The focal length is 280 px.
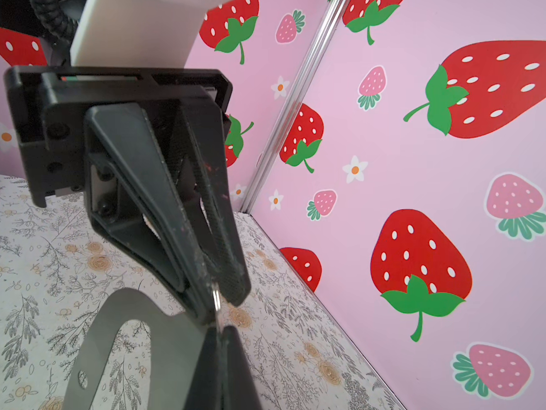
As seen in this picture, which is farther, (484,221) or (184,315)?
(484,221)

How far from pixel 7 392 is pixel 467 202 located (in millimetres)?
701

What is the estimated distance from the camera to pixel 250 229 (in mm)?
844

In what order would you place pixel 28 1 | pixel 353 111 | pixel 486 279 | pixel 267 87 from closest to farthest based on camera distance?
pixel 28 1
pixel 486 279
pixel 353 111
pixel 267 87

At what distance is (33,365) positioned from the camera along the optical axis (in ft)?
0.93

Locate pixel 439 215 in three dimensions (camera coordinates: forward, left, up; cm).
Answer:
(58.5, -30.0, -1.5)

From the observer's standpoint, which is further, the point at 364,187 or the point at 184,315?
the point at 364,187

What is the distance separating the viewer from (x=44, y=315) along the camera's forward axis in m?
0.33

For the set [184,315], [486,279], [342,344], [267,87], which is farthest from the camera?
[267,87]

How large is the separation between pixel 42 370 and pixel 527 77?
79.6cm

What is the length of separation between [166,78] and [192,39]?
0.03m

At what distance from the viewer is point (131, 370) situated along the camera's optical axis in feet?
1.11

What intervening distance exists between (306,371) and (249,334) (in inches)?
4.18

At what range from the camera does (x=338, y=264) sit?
0.72 meters

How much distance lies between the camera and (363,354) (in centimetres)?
64.9

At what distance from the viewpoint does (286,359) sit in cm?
49.7

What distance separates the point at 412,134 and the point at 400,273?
26.8 centimetres

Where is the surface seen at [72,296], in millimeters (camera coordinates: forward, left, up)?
(371, 294, -126)

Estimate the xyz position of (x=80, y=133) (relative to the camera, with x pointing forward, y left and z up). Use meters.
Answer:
(0.096, 0.075, 0.026)

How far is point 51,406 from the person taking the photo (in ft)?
0.87

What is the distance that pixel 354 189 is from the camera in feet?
2.34

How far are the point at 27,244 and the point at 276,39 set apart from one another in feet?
2.40
